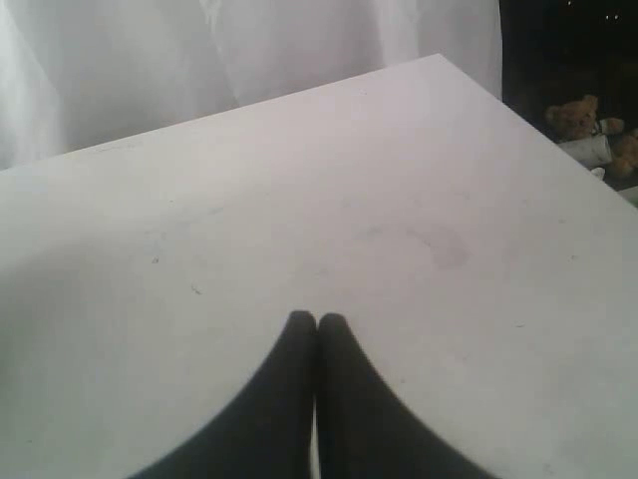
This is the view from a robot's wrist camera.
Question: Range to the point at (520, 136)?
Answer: About 481mm

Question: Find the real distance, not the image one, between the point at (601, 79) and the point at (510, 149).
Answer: About 1527mm

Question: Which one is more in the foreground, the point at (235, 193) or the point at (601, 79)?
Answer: The point at (235, 193)

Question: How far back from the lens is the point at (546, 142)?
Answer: About 463mm

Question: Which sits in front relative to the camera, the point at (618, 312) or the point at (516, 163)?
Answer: The point at (618, 312)

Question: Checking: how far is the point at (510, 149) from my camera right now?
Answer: About 466mm

